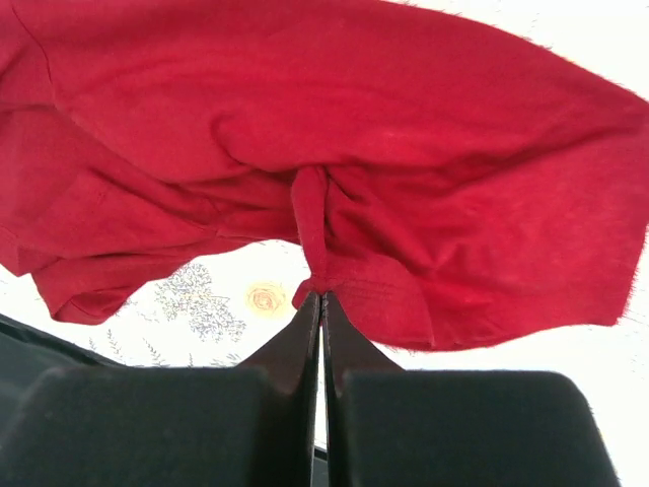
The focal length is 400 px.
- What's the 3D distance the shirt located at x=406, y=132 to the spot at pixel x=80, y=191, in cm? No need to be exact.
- About 22 cm.
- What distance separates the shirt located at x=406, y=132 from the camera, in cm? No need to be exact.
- About 24 cm.
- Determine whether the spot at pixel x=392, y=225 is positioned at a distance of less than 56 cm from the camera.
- Yes.
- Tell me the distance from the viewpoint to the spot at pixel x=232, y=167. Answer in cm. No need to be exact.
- About 24 cm.
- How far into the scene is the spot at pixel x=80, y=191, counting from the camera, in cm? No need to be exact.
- About 27 cm.
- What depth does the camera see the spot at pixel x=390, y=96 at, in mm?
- About 248 mm.
